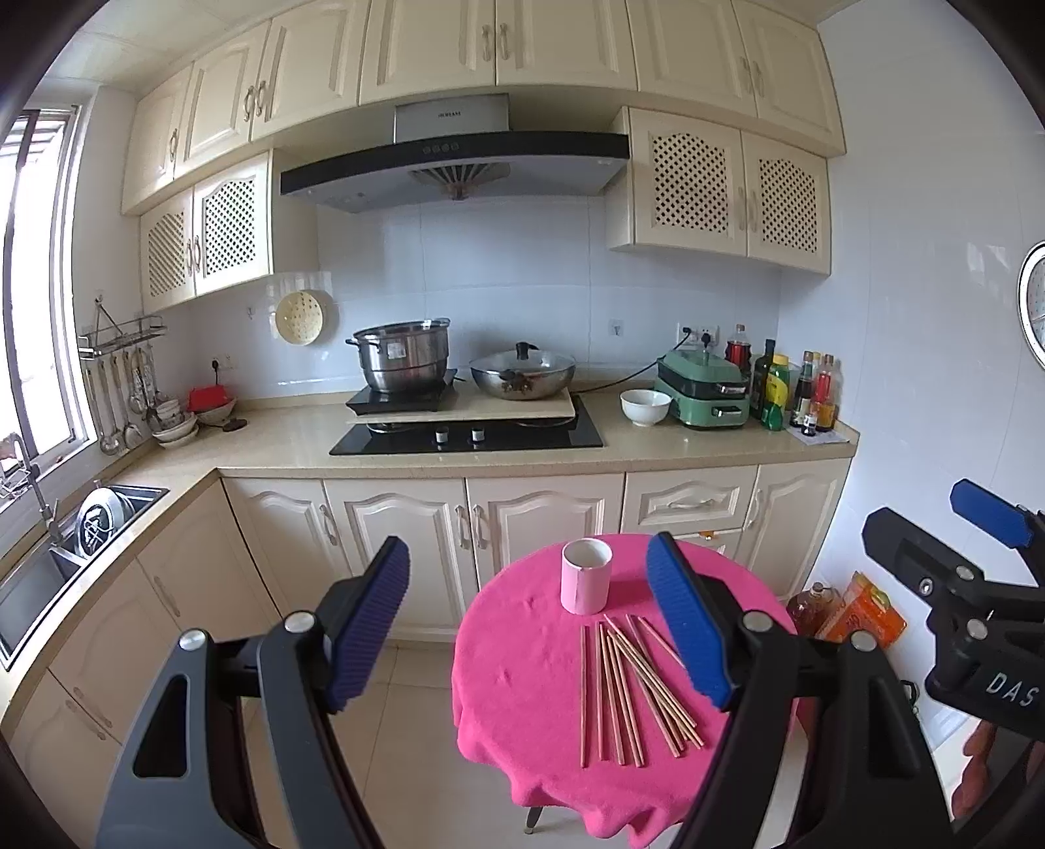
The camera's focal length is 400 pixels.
the pink-and-white cup at column 586, row 575 / the bottle at column 809, row 610 distance:
40.7 inches.
the pink-and-white cup at column 586, row 575 aperture needed:
3.1 inches.
measured depth of the pink-and-white cup at column 586, row 575:
23.2 inches.
the pink cloth at column 523, row 654 depth estimate:
21.8 inches.
